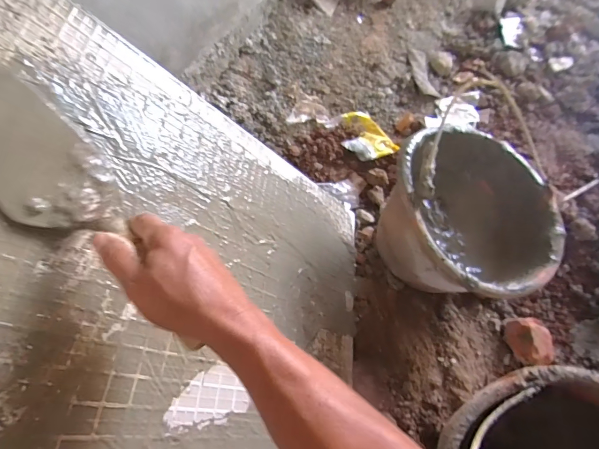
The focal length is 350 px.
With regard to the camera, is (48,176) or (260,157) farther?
(260,157)

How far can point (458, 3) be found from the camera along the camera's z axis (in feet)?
3.795

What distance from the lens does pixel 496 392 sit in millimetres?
439

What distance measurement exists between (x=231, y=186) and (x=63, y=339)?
26.1 cm

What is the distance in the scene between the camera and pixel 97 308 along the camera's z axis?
31.7 cm

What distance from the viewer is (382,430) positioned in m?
0.228

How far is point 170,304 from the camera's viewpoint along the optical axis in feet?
0.783

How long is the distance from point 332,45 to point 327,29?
2.64 inches

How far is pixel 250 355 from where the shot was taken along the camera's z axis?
0.231 metres

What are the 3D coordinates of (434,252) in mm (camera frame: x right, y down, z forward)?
(185, 38, 491)

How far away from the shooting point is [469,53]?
1.042 metres

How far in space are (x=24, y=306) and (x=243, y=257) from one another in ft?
0.792

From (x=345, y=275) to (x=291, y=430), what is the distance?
16.98 inches

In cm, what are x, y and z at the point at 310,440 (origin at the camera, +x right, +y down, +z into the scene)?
(0.6, 13.3, 21.7)

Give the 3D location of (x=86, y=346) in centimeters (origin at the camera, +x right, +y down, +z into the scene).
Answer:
(-18.7, 10.6, 30.3)

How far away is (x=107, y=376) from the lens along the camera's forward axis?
31.0cm

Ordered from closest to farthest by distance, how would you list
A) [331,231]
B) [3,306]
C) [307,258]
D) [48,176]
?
[3,306]
[48,176]
[307,258]
[331,231]

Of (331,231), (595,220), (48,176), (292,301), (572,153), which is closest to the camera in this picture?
(48,176)

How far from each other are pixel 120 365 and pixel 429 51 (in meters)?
1.090

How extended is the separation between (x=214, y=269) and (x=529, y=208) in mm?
546

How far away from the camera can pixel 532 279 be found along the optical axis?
20.29 inches

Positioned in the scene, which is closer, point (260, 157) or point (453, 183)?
point (260, 157)

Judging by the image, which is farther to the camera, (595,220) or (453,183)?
(595,220)
